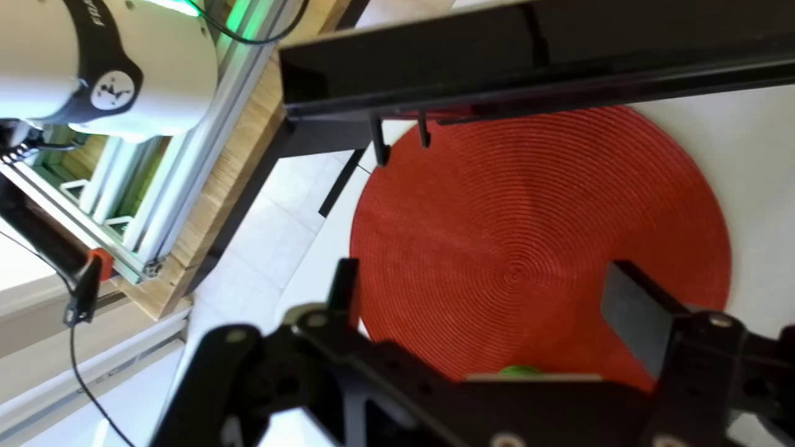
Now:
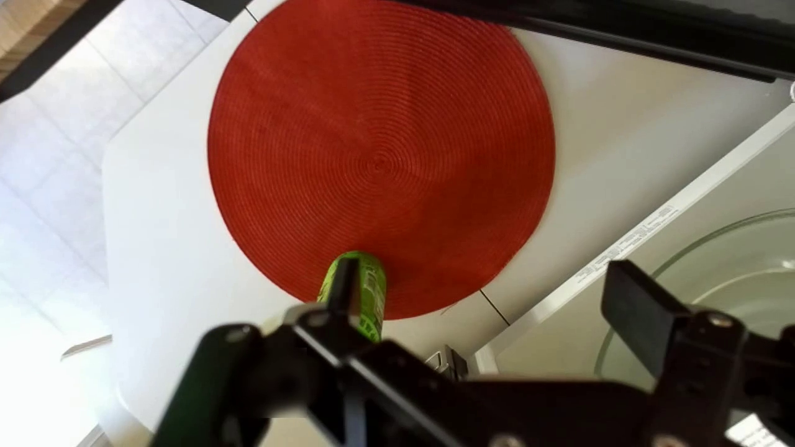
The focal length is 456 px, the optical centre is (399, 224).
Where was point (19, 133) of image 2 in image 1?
[222, 272]
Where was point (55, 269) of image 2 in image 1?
hidden
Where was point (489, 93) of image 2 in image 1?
[618, 174]
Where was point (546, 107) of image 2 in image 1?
[694, 171]
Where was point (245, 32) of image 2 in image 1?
[362, 185]
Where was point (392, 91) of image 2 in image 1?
[511, 200]
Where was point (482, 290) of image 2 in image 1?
hidden
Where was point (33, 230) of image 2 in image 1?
hidden
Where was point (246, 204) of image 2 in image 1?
[398, 336]
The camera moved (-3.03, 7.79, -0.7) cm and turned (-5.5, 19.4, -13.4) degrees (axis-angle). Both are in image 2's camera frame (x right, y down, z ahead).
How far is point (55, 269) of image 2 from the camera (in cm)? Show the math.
Same point in image 1: hidden, so can't triangulate
Depth ≈ 133.5 cm
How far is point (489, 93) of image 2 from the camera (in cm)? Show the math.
Same point in image 1: (618, 174)
Lens distortion: small
Without the rotation = (618, 174) rotated by (5.5, -19.4, 13.4) degrees = (461, 167)
Shift in y = 167 − 93 = 74 px
Pixels from centre = 167 − 224 = -57 px
Depth = (focal length × move down − pixels from centre × move ahead) ÷ shift = (456 × 7.79 − (-57) × (-0.7)) ÷ 74 = (3552.24 − 39.9) ÷ 74 = 3512.34 ÷ 74 = 47.5 cm
